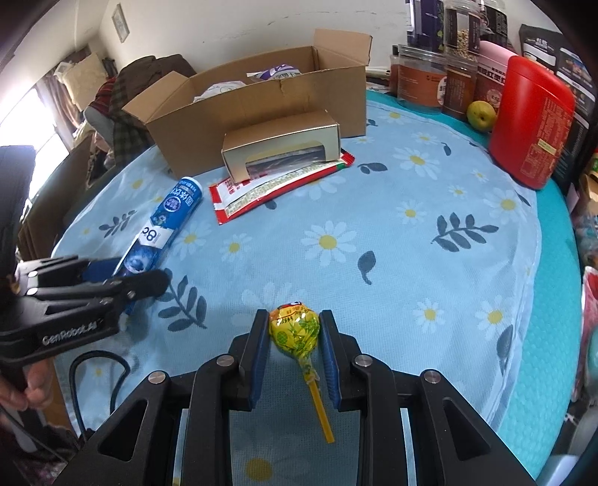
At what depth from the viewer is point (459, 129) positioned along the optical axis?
0.782 feet

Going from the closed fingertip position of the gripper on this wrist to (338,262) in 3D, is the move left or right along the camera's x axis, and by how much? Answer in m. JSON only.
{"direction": "right", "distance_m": 0.027}

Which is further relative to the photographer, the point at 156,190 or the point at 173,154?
the point at 156,190

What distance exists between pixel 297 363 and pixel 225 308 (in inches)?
2.30

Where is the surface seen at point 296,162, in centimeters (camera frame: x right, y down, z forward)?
(0.2, -8.1, 18.8)

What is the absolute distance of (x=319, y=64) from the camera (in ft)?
0.964

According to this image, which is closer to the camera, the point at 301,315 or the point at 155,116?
the point at 301,315

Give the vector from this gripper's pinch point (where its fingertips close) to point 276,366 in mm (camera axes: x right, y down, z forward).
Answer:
(-11, 25, -12)

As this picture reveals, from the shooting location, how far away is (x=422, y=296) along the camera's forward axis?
0.125 meters

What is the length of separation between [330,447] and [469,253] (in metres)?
0.156

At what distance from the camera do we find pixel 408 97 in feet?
0.872

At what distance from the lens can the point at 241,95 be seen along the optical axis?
0.170m

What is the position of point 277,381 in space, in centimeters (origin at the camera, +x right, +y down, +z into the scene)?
(-1.0, 6.9, 11.3)

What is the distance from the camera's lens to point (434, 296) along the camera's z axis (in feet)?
0.403

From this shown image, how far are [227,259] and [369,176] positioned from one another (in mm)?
139

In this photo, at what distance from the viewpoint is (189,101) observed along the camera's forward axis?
294 mm

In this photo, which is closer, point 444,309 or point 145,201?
point 444,309

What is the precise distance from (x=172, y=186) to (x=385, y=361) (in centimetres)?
27.1

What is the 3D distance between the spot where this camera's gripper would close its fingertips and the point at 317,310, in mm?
13

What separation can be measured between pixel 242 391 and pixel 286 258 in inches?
3.95

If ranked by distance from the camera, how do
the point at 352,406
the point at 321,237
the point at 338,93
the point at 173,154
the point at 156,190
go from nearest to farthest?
1. the point at 352,406
2. the point at 321,237
3. the point at 338,93
4. the point at 173,154
5. the point at 156,190

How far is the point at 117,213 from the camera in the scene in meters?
0.229

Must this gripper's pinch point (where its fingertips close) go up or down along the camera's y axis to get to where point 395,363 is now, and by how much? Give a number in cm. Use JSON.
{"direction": "down", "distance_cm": 2.2}

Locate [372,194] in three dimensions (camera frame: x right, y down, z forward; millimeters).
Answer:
(63, -49, 177)

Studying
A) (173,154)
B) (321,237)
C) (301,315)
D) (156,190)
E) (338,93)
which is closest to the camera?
(301,315)

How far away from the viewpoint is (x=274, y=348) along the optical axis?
0.123m

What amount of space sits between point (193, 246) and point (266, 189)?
77 millimetres
